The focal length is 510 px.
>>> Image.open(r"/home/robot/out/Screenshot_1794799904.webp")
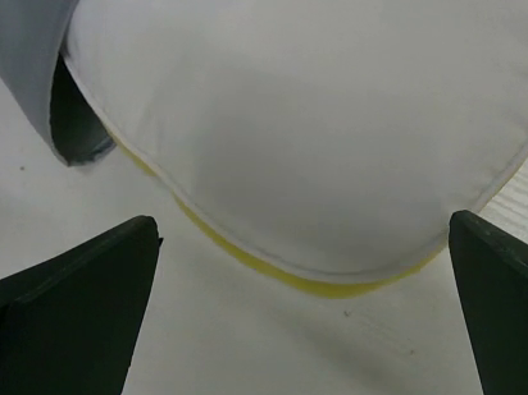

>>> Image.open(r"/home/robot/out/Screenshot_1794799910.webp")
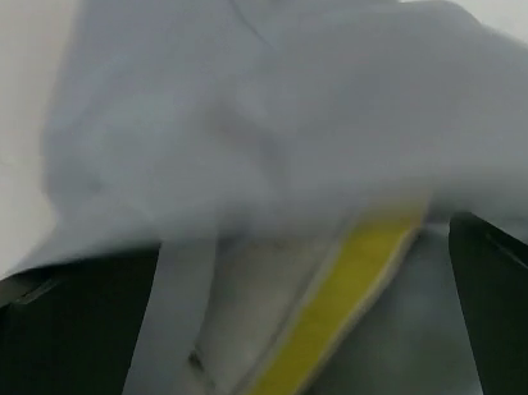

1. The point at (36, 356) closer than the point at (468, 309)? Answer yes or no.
Yes.
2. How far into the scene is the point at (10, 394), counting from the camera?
86 mm.
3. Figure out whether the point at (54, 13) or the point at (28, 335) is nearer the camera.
The point at (28, 335).
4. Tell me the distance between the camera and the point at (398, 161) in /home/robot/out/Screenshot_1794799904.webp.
171 mm.
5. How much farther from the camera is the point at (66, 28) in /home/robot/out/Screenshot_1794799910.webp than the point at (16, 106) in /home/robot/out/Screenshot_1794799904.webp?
460 mm.
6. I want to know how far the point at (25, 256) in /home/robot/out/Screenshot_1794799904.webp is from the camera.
287 mm.
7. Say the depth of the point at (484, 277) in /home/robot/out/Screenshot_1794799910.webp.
115 mm.
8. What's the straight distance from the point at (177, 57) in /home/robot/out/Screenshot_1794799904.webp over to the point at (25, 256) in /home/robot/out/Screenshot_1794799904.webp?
158 mm.
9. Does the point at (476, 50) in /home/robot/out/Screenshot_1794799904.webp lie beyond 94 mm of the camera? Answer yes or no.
Yes.
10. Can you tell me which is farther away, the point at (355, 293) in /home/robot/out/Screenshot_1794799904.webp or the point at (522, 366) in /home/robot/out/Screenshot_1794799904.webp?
The point at (355, 293) in /home/robot/out/Screenshot_1794799904.webp.
